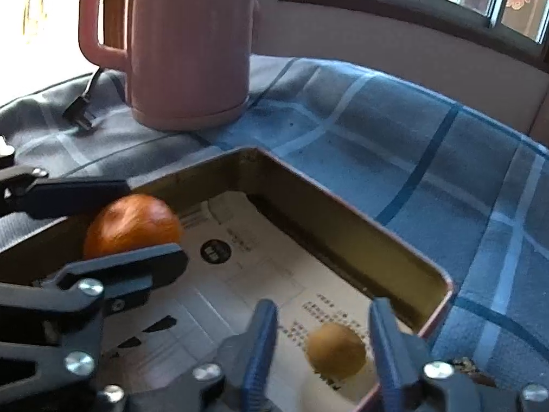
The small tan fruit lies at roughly 5.2 inches from the camera.
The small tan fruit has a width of 1.0 inches.
